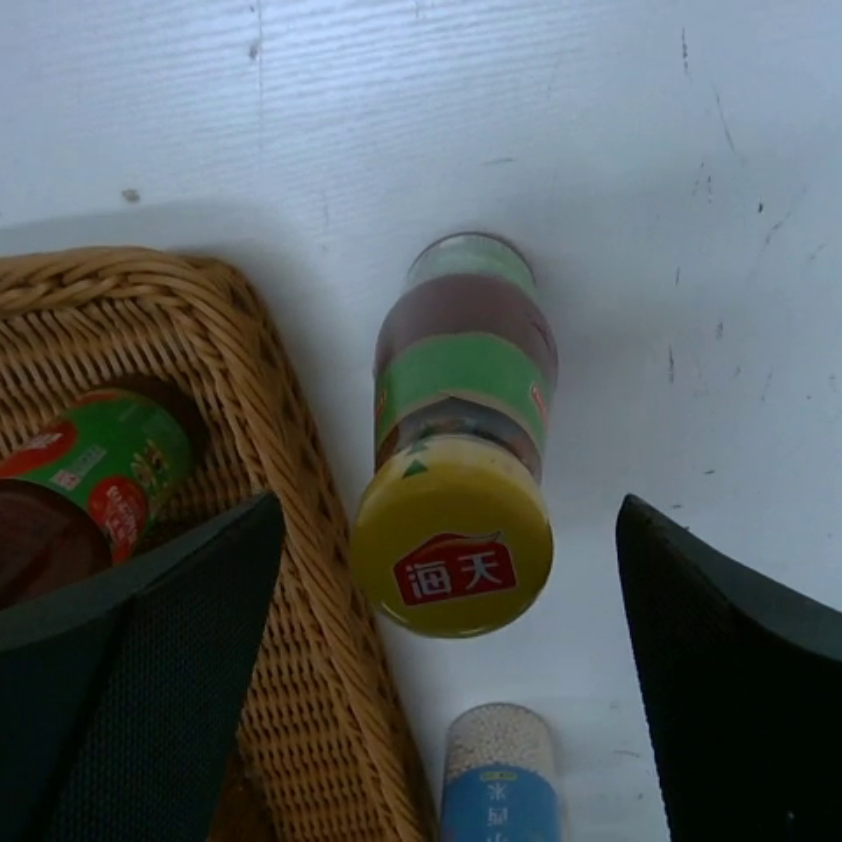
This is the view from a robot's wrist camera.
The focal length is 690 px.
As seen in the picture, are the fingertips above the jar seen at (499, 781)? yes
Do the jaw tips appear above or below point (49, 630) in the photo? above
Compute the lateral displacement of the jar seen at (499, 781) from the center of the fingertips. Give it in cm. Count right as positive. +1.7
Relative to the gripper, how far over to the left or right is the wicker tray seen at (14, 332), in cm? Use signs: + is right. -18.4
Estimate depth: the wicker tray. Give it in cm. 27.8
